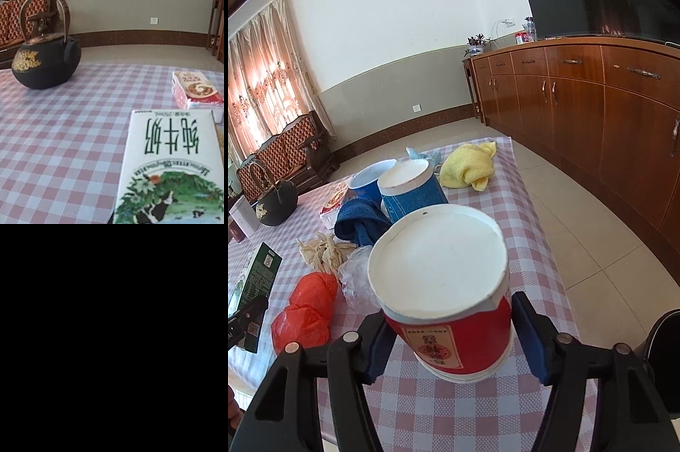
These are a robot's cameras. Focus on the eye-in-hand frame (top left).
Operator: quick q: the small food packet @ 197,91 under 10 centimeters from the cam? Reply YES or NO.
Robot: NO
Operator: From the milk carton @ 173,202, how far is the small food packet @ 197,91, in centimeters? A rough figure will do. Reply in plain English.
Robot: A straight line from the milk carton @ 173,202 to the small food packet @ 197,91 would be 23 centimeters long.
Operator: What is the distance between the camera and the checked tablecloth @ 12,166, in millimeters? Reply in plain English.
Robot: Along the camera's viewing axis, the checked tablecloth @ 12,166 is 234 millimeters out.
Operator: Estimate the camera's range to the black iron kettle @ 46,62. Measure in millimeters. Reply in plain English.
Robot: Looking through the camera, the black iron kettle @ 46,62 is about 373 millimeters away.
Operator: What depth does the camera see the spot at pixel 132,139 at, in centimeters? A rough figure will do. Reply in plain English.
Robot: Along the camera's viewing axis, the spot at pixel 132,139 is 12 centimeters out.
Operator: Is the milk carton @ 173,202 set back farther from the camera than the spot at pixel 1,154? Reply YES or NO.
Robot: NO
